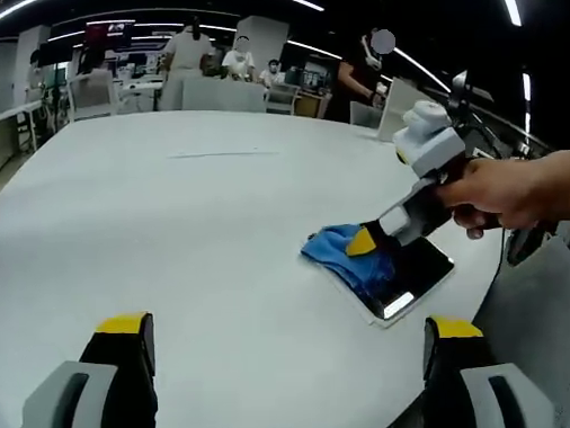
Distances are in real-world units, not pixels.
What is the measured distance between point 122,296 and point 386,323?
289 millimetres

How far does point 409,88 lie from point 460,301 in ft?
4.454

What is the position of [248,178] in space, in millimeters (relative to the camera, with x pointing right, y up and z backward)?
(-76, 74, -491)

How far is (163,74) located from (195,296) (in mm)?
2732

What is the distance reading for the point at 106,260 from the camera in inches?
9.02

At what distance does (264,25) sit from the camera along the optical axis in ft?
12.653

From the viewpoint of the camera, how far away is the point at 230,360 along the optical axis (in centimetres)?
17.4

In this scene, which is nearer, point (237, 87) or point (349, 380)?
point (349, 380)

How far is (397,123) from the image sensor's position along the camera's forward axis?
1264 mm

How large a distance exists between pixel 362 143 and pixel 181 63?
2135 millimetres

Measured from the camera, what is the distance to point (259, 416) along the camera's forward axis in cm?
13.6

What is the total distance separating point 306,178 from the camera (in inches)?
21.67

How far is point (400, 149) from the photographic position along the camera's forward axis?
0.773ft

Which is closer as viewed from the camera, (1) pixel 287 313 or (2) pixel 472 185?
(2) pixel 472 185

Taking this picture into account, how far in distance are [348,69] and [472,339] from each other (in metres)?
2.093

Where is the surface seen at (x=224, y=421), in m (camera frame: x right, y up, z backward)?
(-0.046, -0.157, -0.126)

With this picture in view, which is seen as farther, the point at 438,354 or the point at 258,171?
the point at 258,171

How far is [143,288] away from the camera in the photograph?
21.5 cm

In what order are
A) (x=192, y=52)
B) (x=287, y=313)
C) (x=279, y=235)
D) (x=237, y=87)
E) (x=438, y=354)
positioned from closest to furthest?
(x=438, y=354), (x=287, y=313), (x=279, y=235), (x=237, y=87), (x=192, y=52)

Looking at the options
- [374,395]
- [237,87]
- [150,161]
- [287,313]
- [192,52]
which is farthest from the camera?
[192,52]

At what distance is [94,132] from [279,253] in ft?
2.939

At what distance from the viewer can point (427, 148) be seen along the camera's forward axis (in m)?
0.202

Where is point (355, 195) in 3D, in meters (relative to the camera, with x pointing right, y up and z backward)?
(0.159, 0.043, -0.525)
